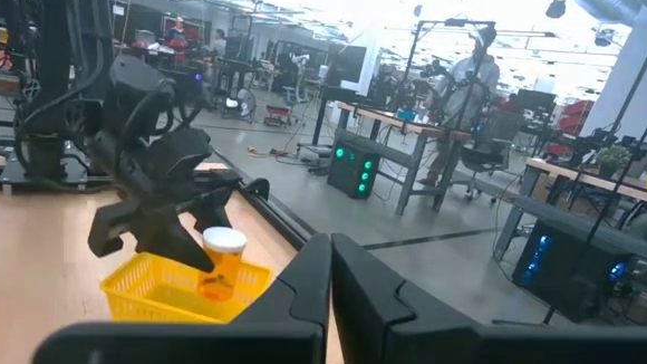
Operator: Is the basket at pixel column 164, row 291 right of the gripper or left of it?
Robot: left
Operator: Self-check: in my camera frame, up or down to aim at the basket at pixel column 164, row 291?
Robot: down
